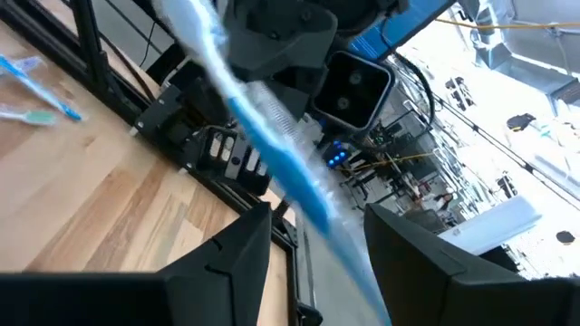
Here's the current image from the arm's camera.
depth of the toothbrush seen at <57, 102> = 0.396 m.
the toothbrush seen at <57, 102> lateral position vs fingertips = Left 0.328 m.
